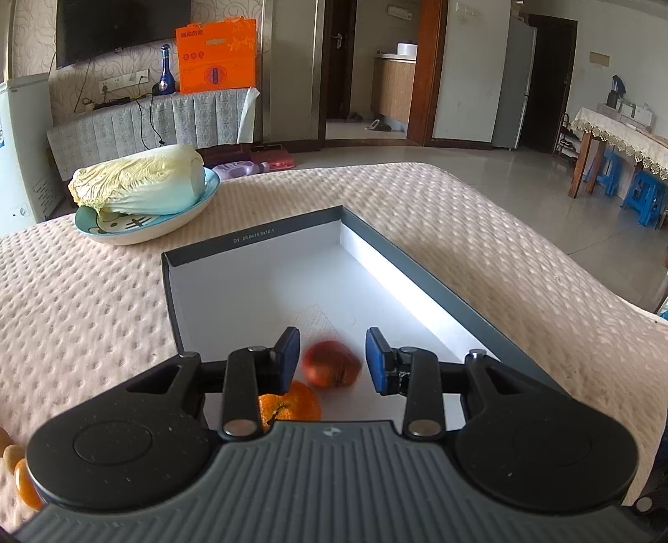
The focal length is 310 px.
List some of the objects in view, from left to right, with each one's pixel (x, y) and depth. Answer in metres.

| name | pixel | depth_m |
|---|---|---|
| blue plate | [115, 229] | 0.323 |
| blue bottle | [165, 85] | 1.390 |
| orange gift box | [221, 54] | 1.225 |
| orange fruit | [300, 403] | 0.146 |
| red fruit | [326, 364] | 0.168 |
| gray refrigerator | [515, 86] | 2.406 |

